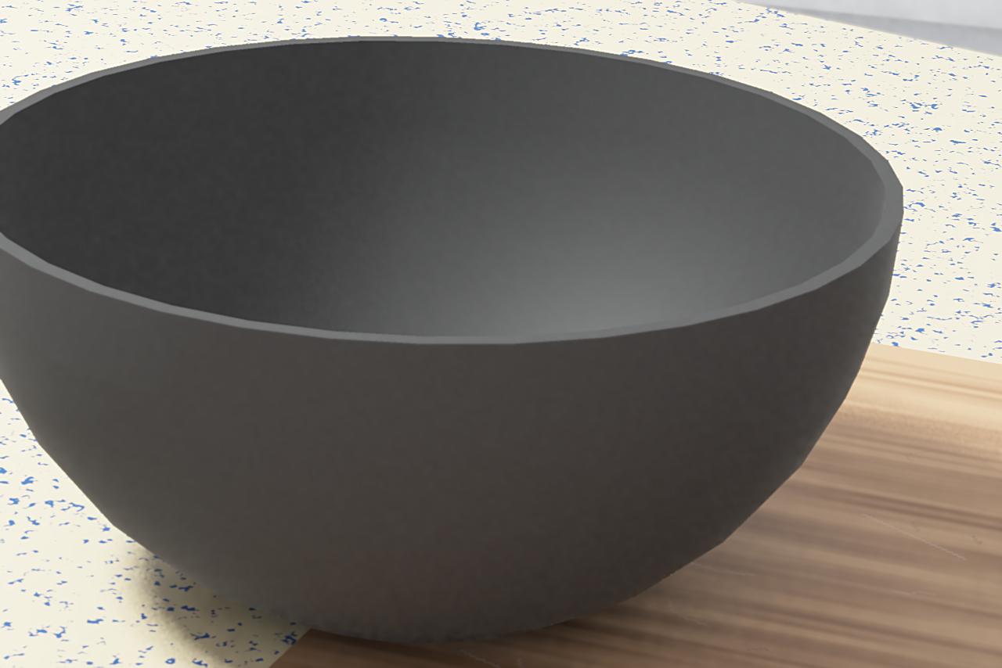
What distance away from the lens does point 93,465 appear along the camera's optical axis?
62.8 centimetres

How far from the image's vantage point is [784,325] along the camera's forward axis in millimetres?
612

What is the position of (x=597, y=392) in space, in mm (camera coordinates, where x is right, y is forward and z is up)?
(14, 596, -9)

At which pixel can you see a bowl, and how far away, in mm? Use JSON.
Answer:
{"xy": [432, 243], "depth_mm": 735}

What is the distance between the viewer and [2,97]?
918mm

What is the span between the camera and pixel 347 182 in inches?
28.88

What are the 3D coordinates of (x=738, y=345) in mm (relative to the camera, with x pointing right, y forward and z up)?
(36, 606, -2)

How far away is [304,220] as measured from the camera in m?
0.731

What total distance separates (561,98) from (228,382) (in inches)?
5.94

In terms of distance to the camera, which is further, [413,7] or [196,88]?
[413,7]

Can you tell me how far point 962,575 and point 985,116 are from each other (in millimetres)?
261

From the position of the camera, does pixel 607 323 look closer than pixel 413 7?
Yes

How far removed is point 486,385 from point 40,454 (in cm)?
15.5

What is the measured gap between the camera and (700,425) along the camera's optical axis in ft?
2.001

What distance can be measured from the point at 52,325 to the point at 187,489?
1.28 inches

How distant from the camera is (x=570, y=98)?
0.729 m

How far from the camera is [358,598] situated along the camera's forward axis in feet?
2.050

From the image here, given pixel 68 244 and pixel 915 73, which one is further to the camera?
pixel 915 73
